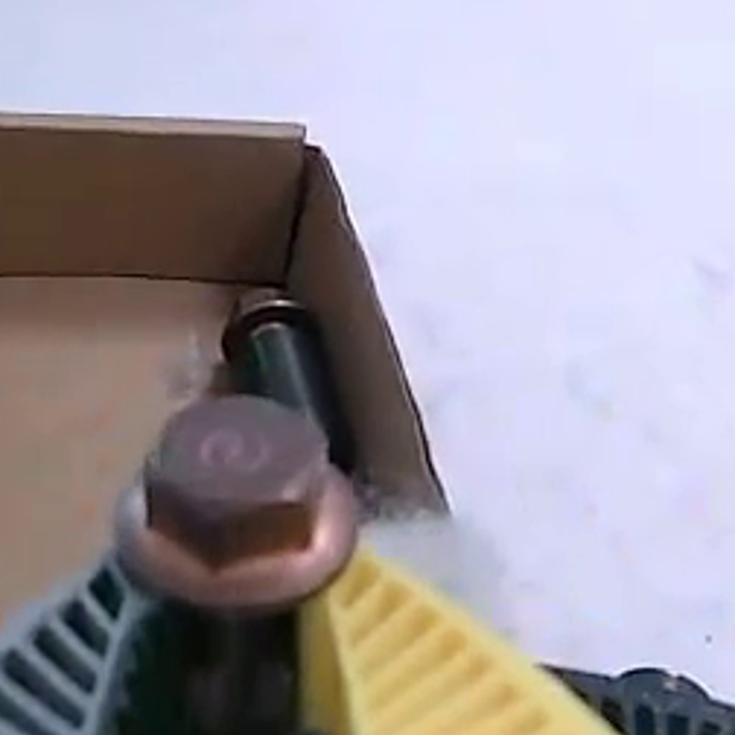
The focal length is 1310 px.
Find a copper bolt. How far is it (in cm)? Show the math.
Location: (240, 517)
Endpoints: (147, 462), (345, 562)
Apparent size = √((345 − 147)² + (562 − 462)²) = 222 px
Physical size ≈ 1.9 cm
Depth = focal length × physical size ÷ apparent size = 1310 × 1.9 ÷ 222 = 11.2 cm
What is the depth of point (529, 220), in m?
0.330
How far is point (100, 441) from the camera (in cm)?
26.7
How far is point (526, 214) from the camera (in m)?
0.332
